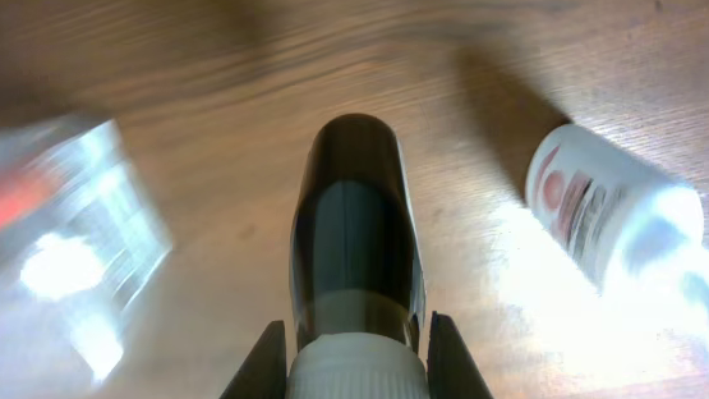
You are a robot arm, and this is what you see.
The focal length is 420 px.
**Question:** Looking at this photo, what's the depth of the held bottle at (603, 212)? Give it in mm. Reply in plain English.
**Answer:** From where the picture was taken, the held bottle at (603, 212) is about 180 millimetres away.

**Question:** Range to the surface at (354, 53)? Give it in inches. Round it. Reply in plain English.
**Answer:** Looking through the camera, the surface at (354, 53) is about 9 inches away.

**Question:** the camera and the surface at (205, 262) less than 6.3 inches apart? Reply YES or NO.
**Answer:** NO

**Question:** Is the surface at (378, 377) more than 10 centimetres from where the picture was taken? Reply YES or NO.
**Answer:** NO

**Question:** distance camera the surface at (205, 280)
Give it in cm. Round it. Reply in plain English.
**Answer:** The surface at (205, 280) lies at roughly 30 centimetres from the camera.

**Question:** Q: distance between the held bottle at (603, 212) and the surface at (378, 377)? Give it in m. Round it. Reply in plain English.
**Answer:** Straight-line distance, the held bottle at (603, 212) to the surface at (378, 377): 0.15 metres.

